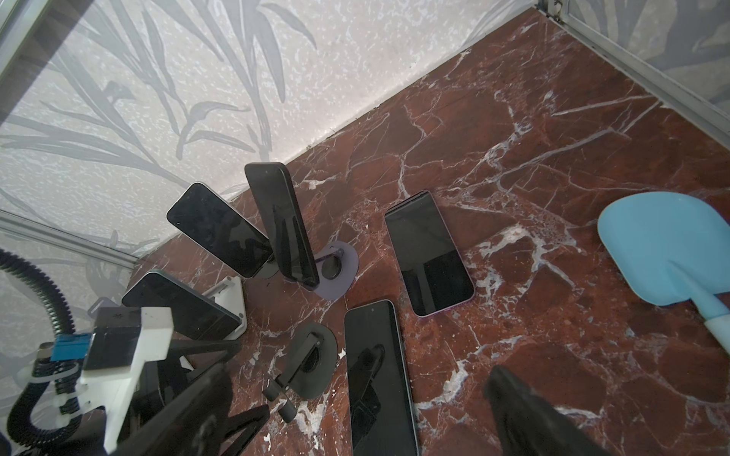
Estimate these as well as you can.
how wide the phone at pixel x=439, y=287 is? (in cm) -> I'd estimate 7.0 centimetres.
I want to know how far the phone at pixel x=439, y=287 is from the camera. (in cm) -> Approximately 28.7 centimetres.
